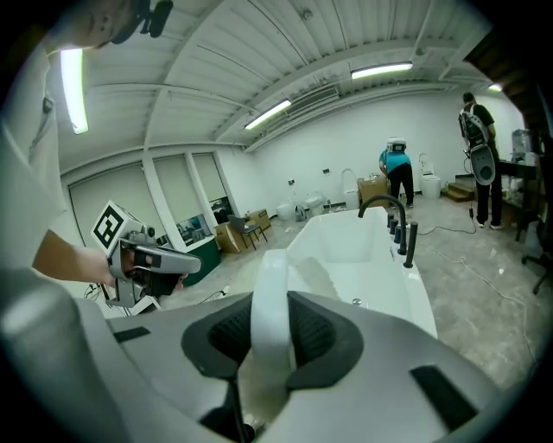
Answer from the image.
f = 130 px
Which lies at the greater depth: the spot at (383, 157) or the spot at (279, 136)?
Options: the spot at (279, 136) | the spot at (383, 157)
Answer: the spot at (279, 136)
Given the spot at (370, 254) and the spot at (376, 181), return the one farther from the camera.
Options: the spot at (370, 254) | the spot at (376, 181)
Answer: the spot at (376, 181)
Looking at this photo, what's the depth of the spot at (353, 195)?
Options: 371 centimeters | 187 centimeters | 263 centimeters
Answer: 263 centimeters
How far does the spot at (311, 127) lie from the point of view of this shot?
Options: 153 centimeters | 297 centimeters | 79 centimeters | 40 centimeters
Answer: 297 centimeters
Work out how far the spot at (230, 250) is from the camera's viewpoint.
Options: 266 centimeters | 172 centimeters | 413 centimeters | 111 centimeters
Answer: 266 centimeters
How far from the spot at (376, 181) is the spot at (279, 136)?
Options: 1311 centimeters | 614 centimeters | 287 centimeters
Answer: 287 centimeters
